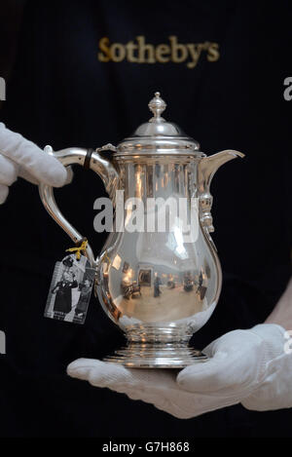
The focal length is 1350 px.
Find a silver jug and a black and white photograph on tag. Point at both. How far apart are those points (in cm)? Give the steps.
Silver jug: at (155, 256), depth ≈ 117.2 cm
Black and white photograph on tag: at (70, 289), depth ≈ 119.8 cm
Gap across the image ≈ 8.1 cm
Depth gap = 119.8 − 117.2 = 2.6 cm
Straight-line distance = √(gap across the image² + depth gap²) = √(8.1² + 2.6²) = 8.5 cm
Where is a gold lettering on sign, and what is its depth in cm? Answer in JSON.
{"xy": [157, 52], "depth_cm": 152.0}
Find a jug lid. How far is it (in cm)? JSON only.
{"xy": [159, 136], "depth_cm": 119.3}
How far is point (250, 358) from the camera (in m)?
1.20
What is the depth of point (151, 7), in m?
1.53
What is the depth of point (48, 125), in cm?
150.5
